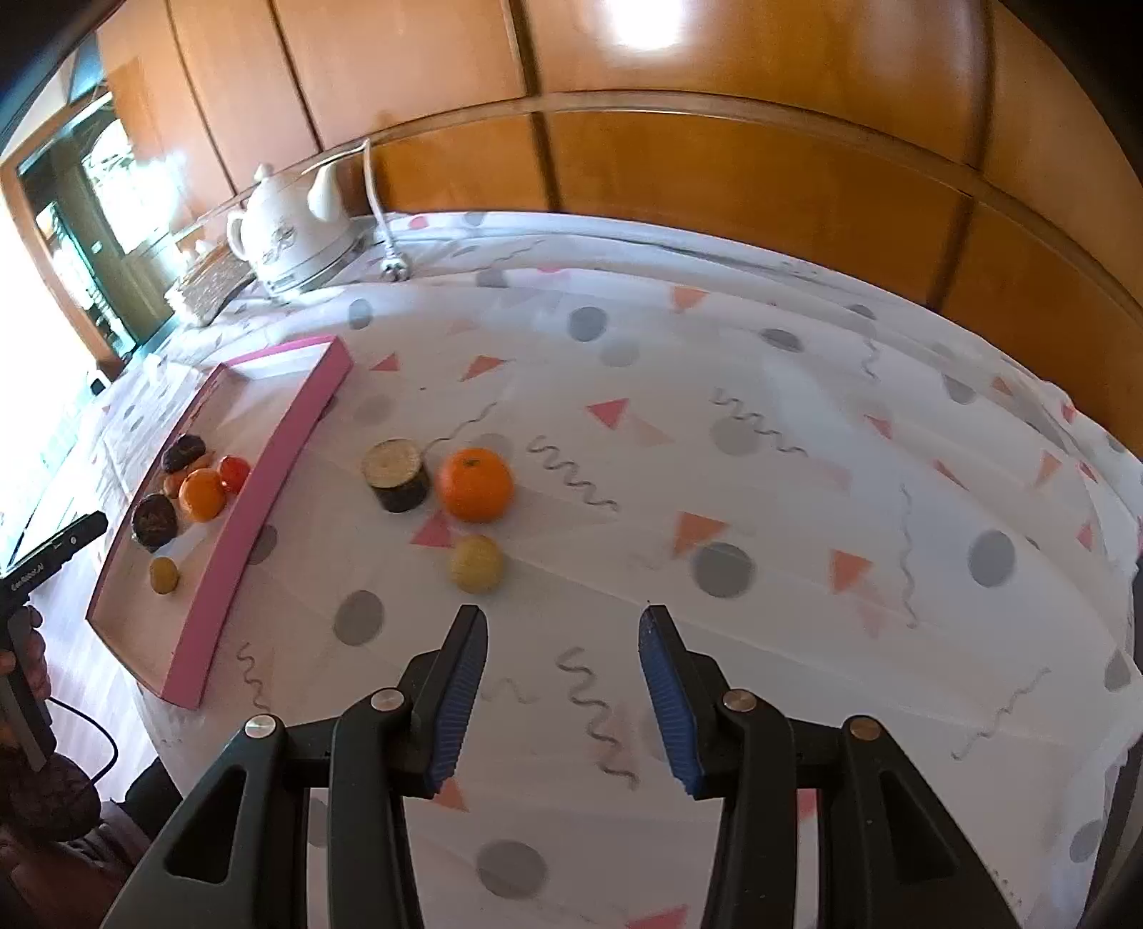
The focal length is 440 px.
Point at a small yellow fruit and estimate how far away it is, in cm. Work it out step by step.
Position in the image: (474, 563)
Edges: (448, 564), (503, 564)
Size in pixels = 503 - 448 = 55 px
Physical size: about 2.6 cm
Distance from the camera = focal length * physical size / size in pixels = 440 * 2.6 / 55 = 20.8 cm
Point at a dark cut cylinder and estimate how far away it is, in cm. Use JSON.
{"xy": [395, 477], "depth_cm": 22.8}
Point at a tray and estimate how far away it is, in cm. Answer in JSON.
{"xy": [263, 486], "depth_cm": 24.4}
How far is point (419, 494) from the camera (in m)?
0.24
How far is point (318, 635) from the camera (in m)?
0.20
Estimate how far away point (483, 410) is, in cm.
28.2
